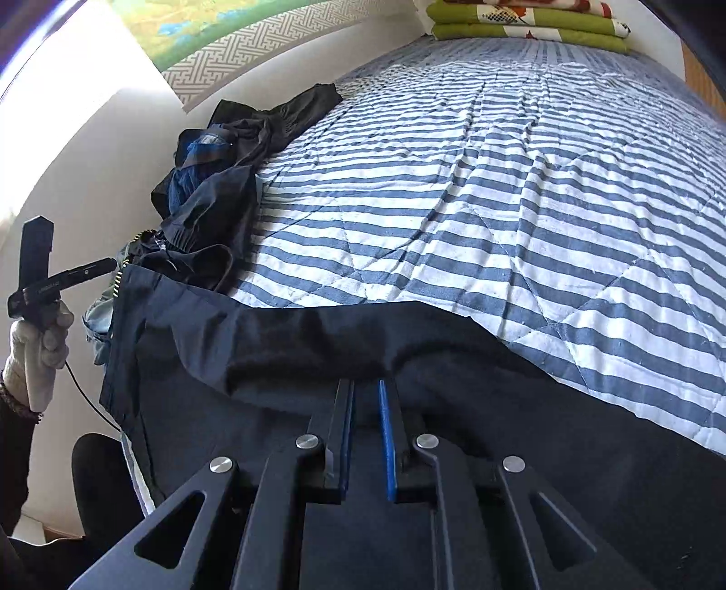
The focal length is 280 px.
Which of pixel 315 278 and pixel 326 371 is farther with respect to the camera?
pixel 315 278

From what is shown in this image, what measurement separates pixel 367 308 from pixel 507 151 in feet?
0.62

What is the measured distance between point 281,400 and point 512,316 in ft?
0.41

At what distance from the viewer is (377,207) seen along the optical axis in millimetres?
212

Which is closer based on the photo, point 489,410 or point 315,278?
point 489,410

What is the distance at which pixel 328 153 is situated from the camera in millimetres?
311

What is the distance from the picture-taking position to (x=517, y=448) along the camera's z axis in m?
0.09

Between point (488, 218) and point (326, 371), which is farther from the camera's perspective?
point (488, 218)

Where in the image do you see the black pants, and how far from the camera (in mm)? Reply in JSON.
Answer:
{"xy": [318, 359], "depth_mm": 133}

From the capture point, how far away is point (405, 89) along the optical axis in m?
0.35

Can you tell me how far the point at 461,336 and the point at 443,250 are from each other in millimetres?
71

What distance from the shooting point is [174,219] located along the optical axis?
11.46 inches

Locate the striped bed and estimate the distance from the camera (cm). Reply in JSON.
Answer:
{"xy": [499, 204], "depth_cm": 16.4}

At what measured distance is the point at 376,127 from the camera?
0.30 m

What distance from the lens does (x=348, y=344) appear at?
0.437 feet

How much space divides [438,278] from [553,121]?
23.0 cm

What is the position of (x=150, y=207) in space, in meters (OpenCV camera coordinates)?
(-0.483, -0.237, 0.460)

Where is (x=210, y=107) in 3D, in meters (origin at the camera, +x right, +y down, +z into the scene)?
(-0.367, -0.486, 0.454)

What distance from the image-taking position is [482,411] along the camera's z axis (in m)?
0.10
